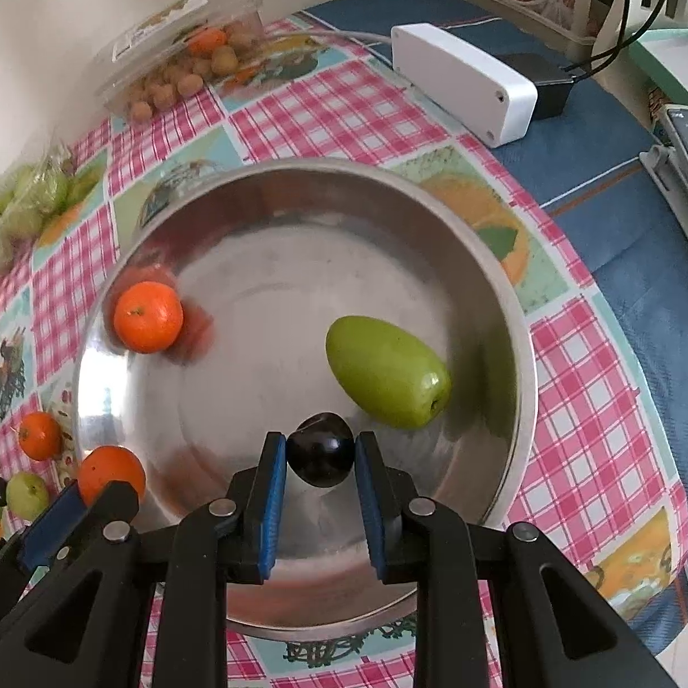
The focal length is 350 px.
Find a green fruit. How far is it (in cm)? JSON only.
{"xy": [388, 371], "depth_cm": 12.5}
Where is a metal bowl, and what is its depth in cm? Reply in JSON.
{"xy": [272, 250], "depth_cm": 18.4}
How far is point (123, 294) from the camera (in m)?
0.17
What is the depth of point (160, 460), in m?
0.18
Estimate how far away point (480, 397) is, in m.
0.13
